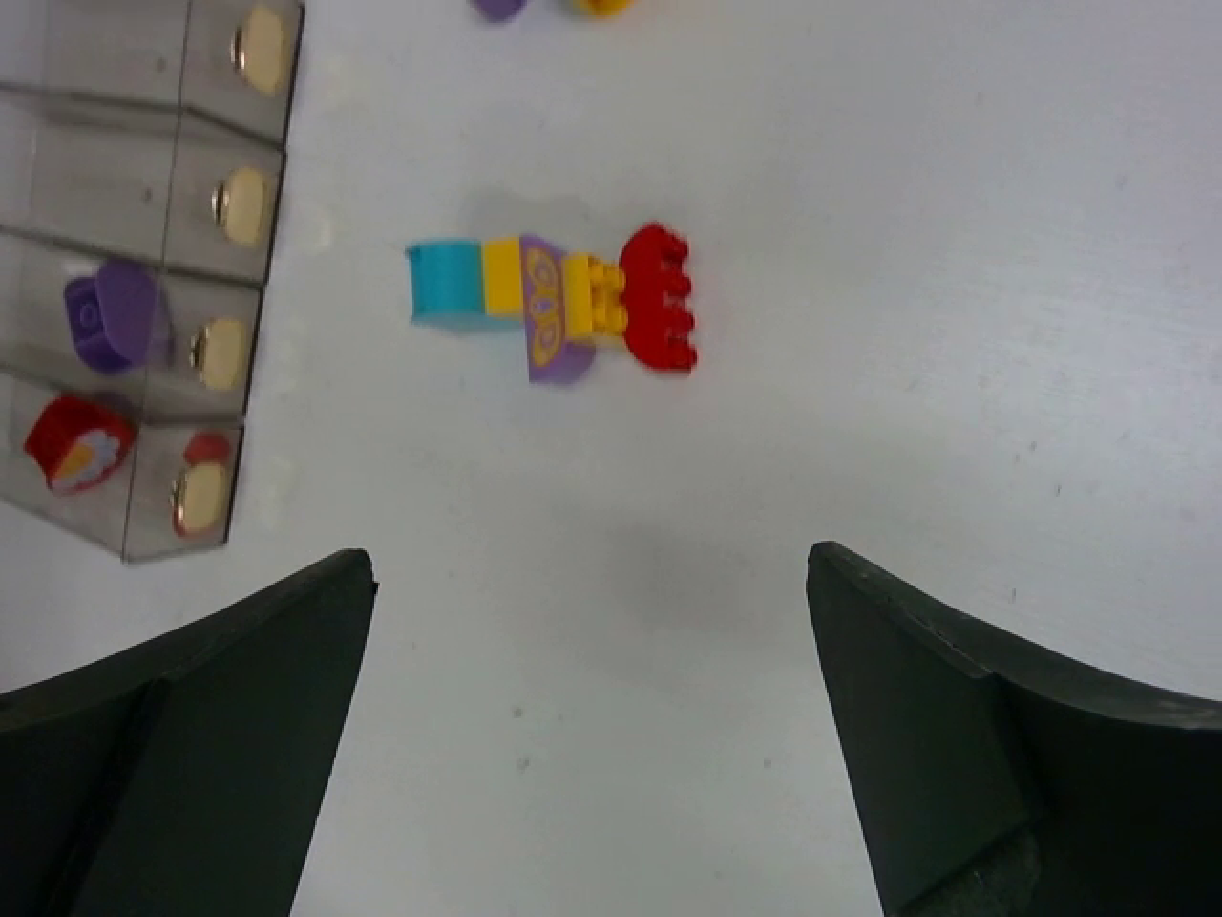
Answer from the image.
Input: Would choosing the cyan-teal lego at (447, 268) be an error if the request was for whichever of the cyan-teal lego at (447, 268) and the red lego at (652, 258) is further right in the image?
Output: Yes.
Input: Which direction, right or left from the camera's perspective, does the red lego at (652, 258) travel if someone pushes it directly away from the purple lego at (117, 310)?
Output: Right.
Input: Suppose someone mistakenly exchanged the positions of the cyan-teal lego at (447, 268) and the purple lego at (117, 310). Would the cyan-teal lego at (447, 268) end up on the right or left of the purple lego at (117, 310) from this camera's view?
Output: Left.
